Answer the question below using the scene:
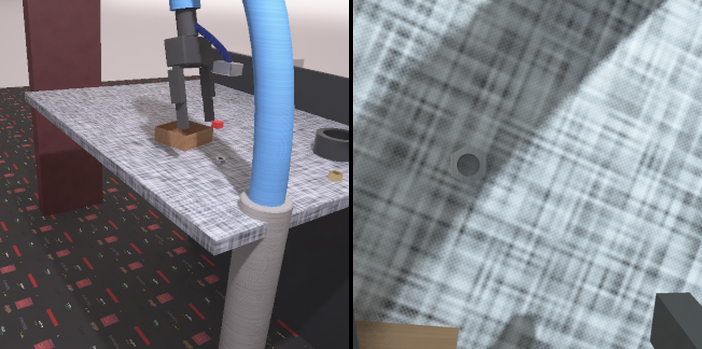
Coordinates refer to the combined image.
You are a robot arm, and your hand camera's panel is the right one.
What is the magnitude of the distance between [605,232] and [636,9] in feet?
0.45

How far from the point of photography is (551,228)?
19.0 cm

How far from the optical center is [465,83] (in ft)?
0.60

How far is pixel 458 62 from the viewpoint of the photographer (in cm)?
18.2

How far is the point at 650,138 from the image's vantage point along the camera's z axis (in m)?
0.20

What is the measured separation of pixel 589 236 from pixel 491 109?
9.5cm

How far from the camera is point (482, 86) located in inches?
7.25

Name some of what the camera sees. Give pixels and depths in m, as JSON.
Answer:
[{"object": "nut", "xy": [456, 164], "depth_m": 0.172}]

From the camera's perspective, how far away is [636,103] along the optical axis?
198 mm

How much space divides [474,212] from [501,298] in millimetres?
53

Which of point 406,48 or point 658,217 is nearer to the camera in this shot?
point 406,48

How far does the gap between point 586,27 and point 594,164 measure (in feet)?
0.27

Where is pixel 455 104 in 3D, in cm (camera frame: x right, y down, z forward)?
(-4.1, -4.0, 18.2)

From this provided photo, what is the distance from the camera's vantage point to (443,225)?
18.1 centimetres

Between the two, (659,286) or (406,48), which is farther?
(659,286)

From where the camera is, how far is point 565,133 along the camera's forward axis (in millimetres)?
191

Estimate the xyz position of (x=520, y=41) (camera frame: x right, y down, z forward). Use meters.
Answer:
(-0.004, -0.077, 0.187)
